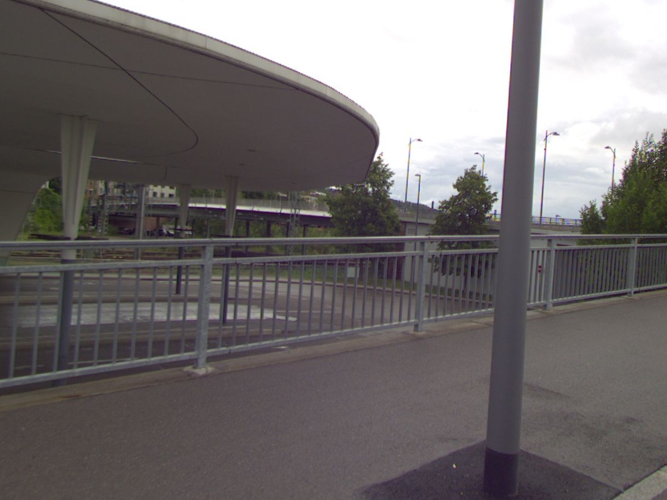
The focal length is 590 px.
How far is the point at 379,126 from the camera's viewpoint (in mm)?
17013

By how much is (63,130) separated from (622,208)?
501 inches

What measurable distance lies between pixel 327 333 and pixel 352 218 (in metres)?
27.6

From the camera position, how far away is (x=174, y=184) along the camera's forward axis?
3870cm

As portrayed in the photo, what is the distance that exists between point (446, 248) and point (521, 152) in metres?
48.4

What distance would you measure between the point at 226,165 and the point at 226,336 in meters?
7.05

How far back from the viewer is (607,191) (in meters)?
14.8

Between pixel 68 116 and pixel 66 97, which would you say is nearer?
pixel 66 97

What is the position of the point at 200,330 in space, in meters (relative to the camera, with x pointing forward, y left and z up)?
(25.44, 5.62, -3.25)

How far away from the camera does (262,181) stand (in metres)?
30.4

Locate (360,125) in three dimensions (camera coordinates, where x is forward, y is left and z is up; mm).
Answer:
(15623, -738, 3196)

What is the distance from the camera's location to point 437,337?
29.3 m

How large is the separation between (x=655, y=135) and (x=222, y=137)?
10.6 meters

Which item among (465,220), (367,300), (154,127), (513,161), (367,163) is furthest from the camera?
(465,220)

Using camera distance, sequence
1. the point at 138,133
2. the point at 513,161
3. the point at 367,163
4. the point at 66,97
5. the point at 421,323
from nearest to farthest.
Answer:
the point at 513,161 → the point at 66,97 → the point at 138,133 → the point at 367,163 → the point at 421,323

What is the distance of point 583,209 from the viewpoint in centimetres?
1431

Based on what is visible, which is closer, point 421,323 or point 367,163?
point 367,163

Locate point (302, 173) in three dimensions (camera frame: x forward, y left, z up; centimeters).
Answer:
(2468, 129, 308)

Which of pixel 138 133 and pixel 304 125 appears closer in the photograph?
pixel 304 125

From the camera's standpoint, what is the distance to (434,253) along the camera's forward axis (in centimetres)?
5788

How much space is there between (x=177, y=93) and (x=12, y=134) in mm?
9544

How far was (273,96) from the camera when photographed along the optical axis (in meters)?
12.4

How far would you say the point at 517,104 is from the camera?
2.83 metres
